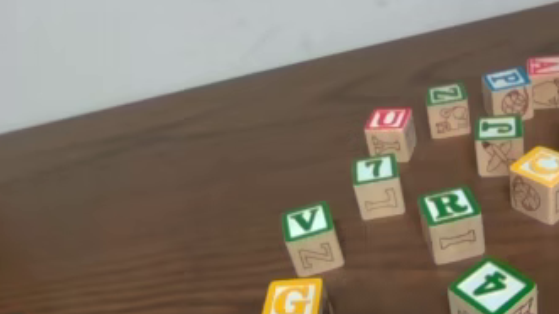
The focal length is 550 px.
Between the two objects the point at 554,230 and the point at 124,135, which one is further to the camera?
the point at 124,135

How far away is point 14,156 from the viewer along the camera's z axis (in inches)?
24.51

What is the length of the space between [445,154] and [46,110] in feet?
1.62

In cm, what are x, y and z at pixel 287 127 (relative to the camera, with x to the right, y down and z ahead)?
(0.8, -2.7, 50.2)

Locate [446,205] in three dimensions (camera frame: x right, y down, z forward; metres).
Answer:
(0.095, 0.027, 0.311)

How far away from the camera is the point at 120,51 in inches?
24.68

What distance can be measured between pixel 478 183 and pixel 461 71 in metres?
0.17

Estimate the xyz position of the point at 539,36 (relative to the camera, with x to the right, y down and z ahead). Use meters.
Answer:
(0.247, -0.115, 0.512)

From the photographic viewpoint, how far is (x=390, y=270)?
32.3 centimetres

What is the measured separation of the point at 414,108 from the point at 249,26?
0.23 m

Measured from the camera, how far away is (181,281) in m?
0.37

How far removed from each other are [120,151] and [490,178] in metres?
0.36

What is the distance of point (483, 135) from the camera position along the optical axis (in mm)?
356

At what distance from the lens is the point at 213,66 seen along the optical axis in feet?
2.07

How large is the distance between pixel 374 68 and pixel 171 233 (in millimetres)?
268

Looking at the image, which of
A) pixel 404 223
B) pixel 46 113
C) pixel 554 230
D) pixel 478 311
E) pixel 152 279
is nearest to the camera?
pixel 478 311

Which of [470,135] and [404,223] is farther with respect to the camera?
[470,135]

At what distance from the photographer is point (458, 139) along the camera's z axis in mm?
412

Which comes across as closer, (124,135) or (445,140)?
(445,140)

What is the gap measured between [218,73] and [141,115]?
3.92 inches

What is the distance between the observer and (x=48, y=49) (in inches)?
24.86

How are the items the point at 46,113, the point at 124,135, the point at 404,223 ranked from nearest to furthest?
1. the point at 404,223
2. the point at 124,135
3. the point at 46,113

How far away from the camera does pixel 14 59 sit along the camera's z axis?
2.103 ft
